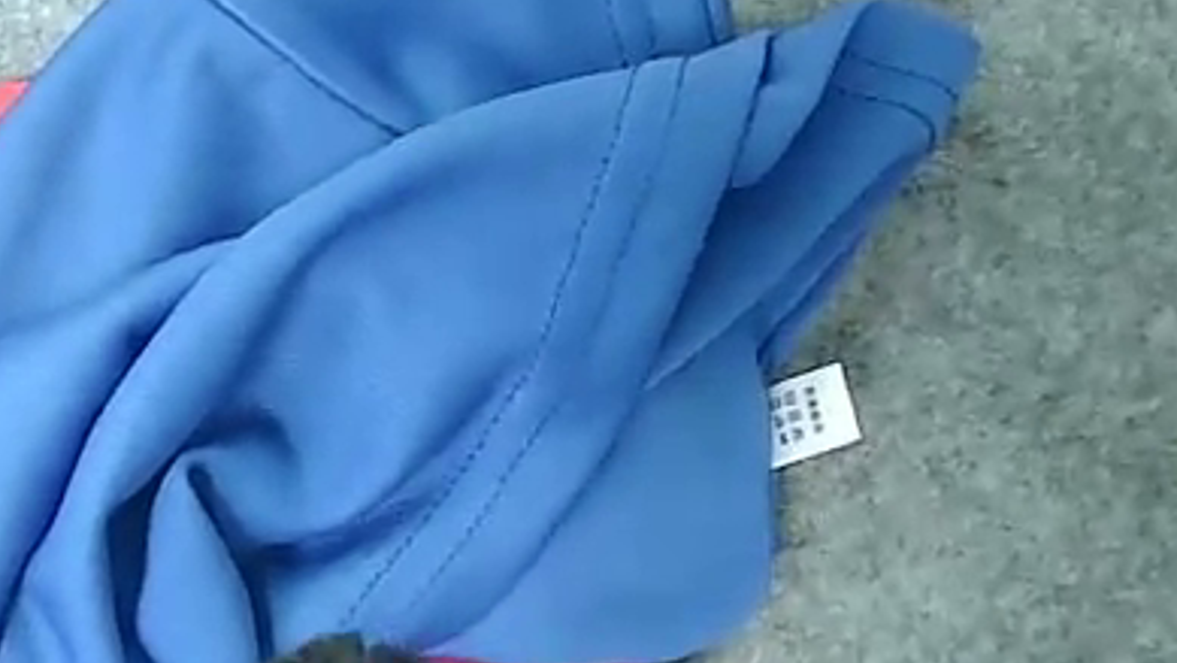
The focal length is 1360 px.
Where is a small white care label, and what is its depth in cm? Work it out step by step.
Location: (815, 422)
Opposite edges: (794, 375), (819, 453)
Size in the image = sqrt((819 - 794)^2 + (453 - 375)^2) = 82 px
True size: about 1.4 cm
Distance = focal length * true size / size in the image = 1360 * 1.4 / 82 = 23.2 cm
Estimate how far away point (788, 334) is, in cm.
23.9
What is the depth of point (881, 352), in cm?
24.7
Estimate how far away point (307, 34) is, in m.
0.223
